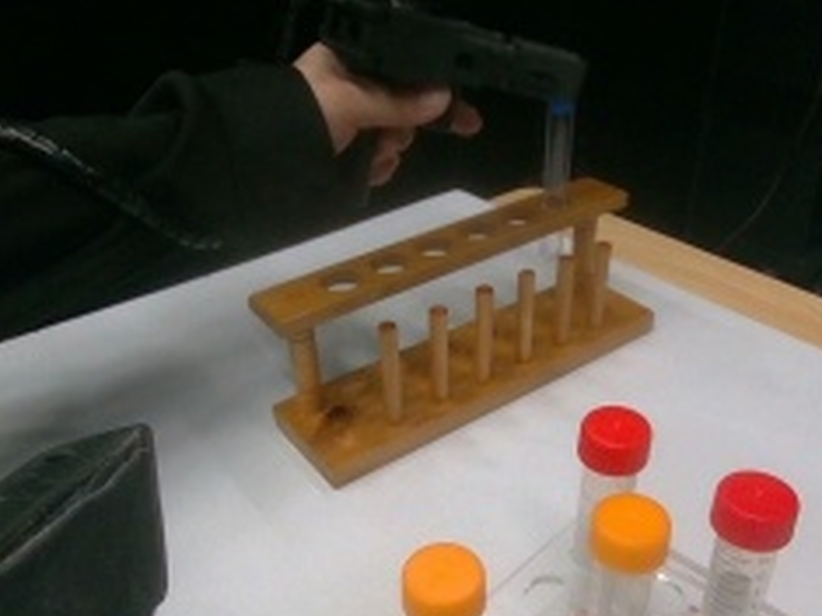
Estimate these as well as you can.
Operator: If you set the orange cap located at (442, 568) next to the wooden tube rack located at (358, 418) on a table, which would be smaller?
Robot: The orange cap
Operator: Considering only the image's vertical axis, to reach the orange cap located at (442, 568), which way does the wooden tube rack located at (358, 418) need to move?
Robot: Down
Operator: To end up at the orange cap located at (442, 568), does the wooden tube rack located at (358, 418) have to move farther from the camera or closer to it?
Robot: Closer
